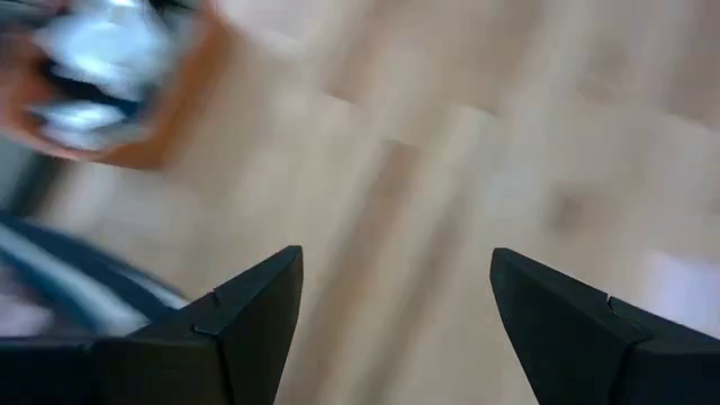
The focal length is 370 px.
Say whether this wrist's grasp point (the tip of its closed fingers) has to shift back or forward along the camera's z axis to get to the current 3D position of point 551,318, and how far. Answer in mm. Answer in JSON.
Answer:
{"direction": "back", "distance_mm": 34}

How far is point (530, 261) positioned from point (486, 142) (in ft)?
0.732

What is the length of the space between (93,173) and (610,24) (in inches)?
19.89

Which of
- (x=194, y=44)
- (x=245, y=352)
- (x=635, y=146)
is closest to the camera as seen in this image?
(x=245, y=352)

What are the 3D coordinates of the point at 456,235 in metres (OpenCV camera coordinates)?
(0.074, 0.024, 0.288)

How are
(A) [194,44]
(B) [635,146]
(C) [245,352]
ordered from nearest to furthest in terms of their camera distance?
(C) [245,352]
(B) [635,146]
(A) [194,44]

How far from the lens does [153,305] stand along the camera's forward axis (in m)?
0.259

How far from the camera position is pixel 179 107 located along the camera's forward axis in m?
0.330

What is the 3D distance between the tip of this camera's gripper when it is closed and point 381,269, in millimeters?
189

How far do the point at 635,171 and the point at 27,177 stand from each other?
0.565 metres

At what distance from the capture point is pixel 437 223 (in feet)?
0.963

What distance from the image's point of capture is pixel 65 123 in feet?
1.022

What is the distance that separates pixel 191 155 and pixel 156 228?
0.256 feet

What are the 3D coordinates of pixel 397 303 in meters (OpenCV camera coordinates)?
(0.028, 0.077, 0.288)

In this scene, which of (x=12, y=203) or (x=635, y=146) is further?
(x=12, y=203)

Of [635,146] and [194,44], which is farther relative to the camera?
[194,44]

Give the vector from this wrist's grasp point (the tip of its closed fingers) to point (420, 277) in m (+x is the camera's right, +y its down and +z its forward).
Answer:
(0.035, 0.038, 0.179)

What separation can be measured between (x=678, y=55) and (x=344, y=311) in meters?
0.328

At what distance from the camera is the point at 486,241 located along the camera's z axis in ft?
0.926

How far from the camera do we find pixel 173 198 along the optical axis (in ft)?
1.155

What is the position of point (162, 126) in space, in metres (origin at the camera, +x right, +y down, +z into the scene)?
(-0.177, -0.070, 0.320)

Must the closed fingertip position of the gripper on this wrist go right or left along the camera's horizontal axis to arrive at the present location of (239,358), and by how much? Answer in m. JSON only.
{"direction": "left", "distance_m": 0.032}

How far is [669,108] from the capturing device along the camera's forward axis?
0.893 ft

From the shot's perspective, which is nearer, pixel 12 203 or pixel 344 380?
pixel 344 380

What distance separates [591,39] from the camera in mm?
296

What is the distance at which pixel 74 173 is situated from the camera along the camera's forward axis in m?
0.384

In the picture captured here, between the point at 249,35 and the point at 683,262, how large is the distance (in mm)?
418
